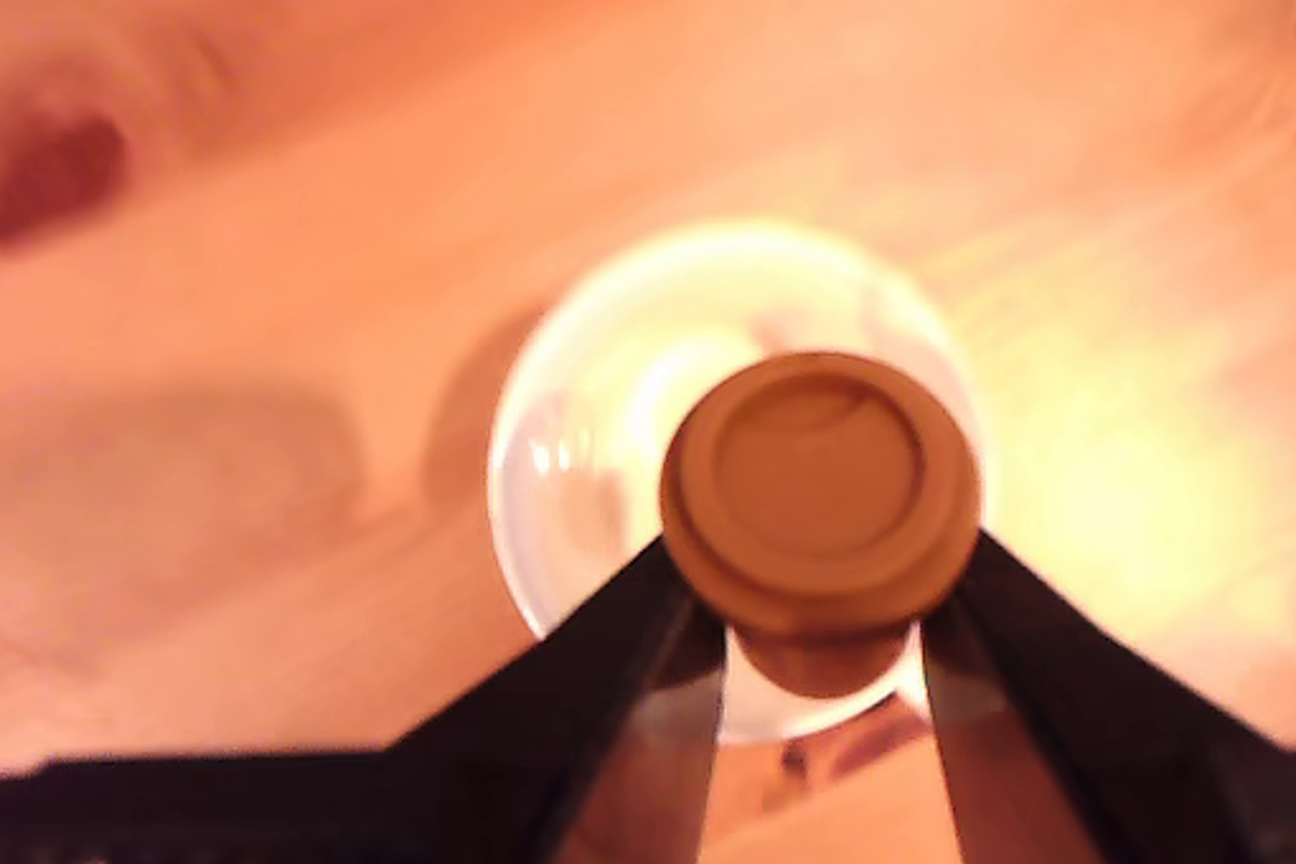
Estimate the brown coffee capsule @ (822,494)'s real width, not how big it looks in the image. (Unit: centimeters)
2.6 cm
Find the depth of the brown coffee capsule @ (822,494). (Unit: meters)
0.094 m
